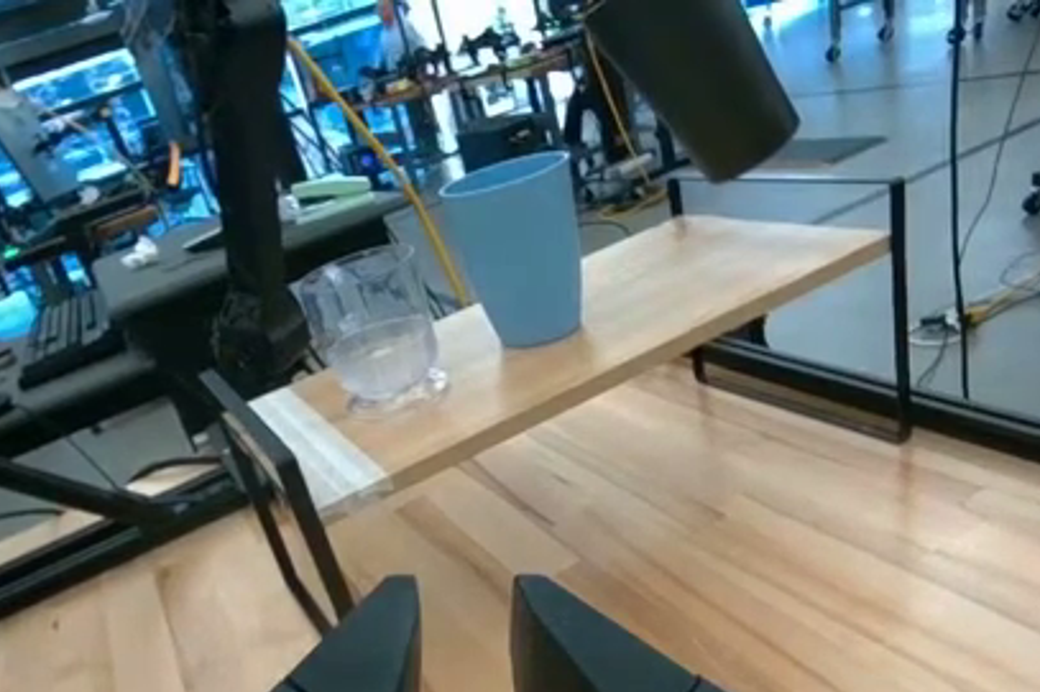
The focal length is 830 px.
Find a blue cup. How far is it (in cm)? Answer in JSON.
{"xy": [509, 205], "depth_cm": 47.5}
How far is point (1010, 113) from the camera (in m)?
3.42
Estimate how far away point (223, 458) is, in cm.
86.1
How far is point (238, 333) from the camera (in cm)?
72.4
